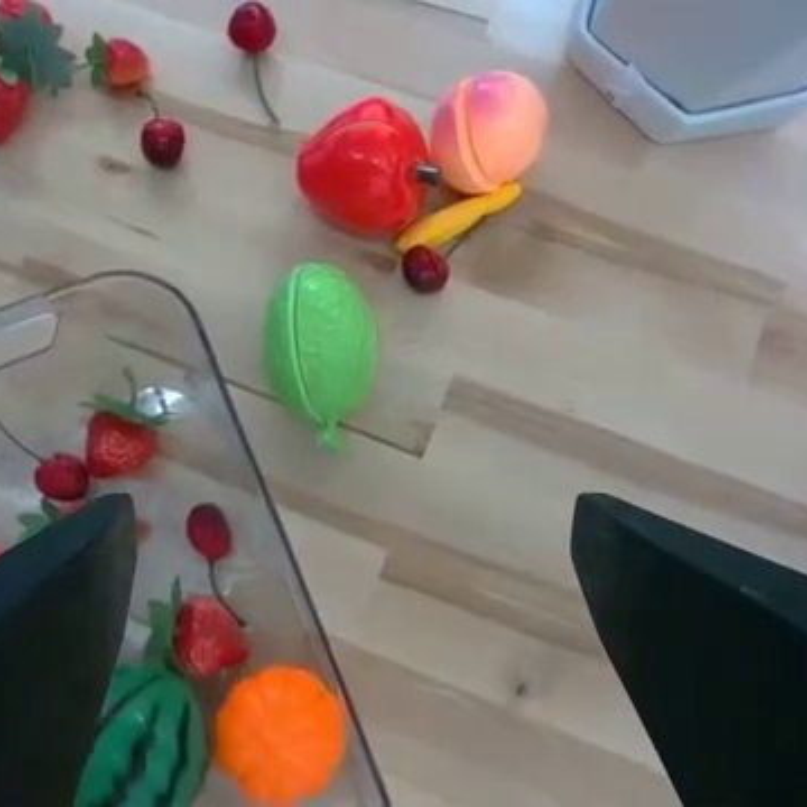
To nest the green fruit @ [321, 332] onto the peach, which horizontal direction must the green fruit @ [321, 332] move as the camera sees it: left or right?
right
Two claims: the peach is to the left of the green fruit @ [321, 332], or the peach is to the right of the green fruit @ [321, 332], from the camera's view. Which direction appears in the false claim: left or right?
left
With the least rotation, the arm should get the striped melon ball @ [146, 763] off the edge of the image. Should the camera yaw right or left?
right
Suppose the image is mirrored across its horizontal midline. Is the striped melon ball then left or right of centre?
left
